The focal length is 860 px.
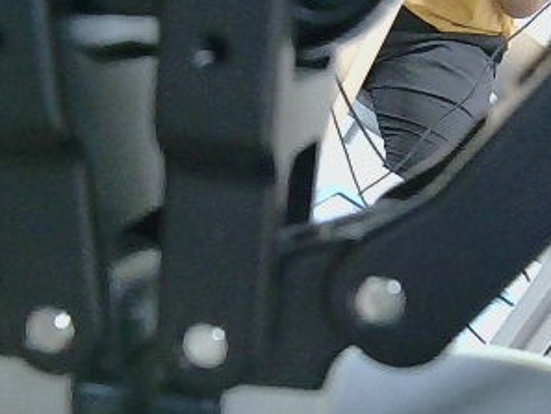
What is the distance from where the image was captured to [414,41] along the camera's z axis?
5.199 ft

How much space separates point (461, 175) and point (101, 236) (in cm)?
4.2

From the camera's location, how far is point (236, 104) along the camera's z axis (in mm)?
86

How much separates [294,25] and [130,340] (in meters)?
0.044

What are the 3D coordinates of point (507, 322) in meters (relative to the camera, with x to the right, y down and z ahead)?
(0.138, 0.068, 0.501)

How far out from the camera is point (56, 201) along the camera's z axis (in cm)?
9.8

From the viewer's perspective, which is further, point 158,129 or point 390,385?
point 390,385

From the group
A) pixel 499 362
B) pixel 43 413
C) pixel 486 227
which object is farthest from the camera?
pixel 499 362

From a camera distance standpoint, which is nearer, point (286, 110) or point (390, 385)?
point (286, 110)

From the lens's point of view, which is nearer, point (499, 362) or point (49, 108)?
point (49, 108)

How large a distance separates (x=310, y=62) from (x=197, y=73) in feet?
0.044

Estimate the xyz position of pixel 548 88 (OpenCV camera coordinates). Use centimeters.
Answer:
(2.5, -1.1, 7.9)

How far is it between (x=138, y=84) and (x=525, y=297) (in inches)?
16.88

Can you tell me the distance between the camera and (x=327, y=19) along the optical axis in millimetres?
85

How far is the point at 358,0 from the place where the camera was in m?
0.084

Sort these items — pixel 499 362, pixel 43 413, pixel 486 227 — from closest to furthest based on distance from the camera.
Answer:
pixel 486 227 < pixel 43 413 < pixel 499 362

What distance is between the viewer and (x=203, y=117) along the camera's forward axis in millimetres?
87

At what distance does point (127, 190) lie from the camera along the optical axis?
103 mm

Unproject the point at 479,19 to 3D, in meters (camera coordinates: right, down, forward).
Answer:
(0.381, -0.349, 1.604)

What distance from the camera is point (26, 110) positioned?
3.65 inches

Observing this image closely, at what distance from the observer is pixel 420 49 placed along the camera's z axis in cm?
156.8

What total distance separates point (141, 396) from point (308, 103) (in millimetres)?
41
